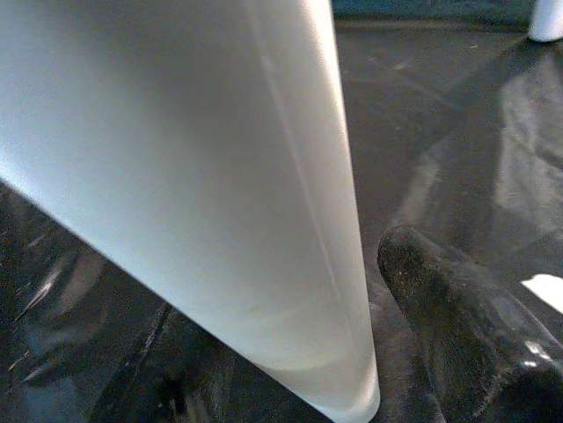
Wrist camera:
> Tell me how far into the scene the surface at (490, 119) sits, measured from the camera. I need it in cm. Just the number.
26.3
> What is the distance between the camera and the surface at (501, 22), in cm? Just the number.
33.4
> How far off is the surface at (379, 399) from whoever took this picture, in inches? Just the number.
5.8
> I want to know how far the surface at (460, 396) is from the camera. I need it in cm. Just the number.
6.2
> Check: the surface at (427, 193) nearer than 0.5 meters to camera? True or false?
True
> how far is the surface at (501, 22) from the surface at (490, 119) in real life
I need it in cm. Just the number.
14.1
